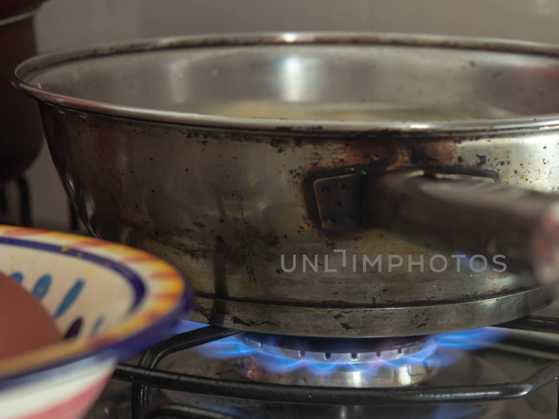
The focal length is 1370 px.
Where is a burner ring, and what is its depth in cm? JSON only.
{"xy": [338, 360], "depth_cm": 55.8}
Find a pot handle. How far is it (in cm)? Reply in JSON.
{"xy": [527, 231], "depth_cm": 38.1}
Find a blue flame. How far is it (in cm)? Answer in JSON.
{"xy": [285, 365], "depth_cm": 56.3}
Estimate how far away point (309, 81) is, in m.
0.690
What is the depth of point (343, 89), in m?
0.692
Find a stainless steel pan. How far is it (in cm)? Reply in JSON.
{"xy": [360, 174], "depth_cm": 45.2}
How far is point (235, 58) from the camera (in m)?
0.678
